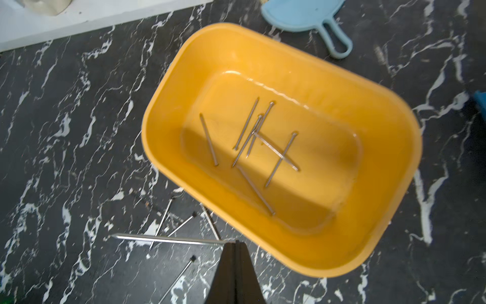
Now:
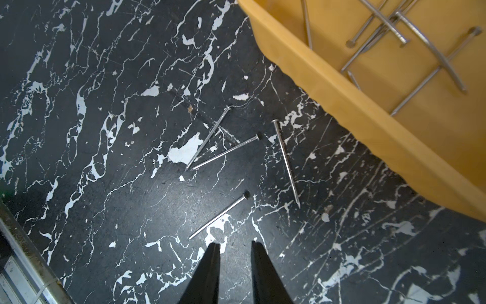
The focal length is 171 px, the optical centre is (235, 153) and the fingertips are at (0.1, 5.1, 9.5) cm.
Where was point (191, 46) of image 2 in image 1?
[141, 160]
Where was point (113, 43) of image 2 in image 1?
[87, 166]
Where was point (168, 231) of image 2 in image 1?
[143, 300]
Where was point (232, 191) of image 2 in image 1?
[184, 257]
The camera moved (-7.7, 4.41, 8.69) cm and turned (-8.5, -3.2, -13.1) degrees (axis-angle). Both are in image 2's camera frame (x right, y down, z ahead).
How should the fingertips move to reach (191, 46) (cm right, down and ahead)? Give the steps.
Same point in image 1: (141, 160)
Lens distortion: small, but non-square pixels can throw off triangulation
Depth ≈ 17.8 cm
Right of the camera ≈ -4.6 cm
Down from the camera ≈ -10.4 cm
Offset = (right, down, depth) − fingertips = (-4.6, -10.4, 17.8) − (0.1, 5.1, 9.5) = (-4.7, -15.5, 8.3) cm
Between the fingers? no
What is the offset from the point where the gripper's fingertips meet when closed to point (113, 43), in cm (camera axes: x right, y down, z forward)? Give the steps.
Same point in image 1: (87, 166)
Lens distortion: small, but non-square pixels can throw off triangulation
Depth ≈ 20.0 cm
Right of the camera ≈ -14.3 cm
Down from the camera ≈ -12.1 cm
Offset = (right, down, depth) − fingertips = (-14.3, -12.1, 20.0) − (0.1, 5.1, 9.5) = (-14.4, -17.2, 10.5) cm
Between the fingers? no
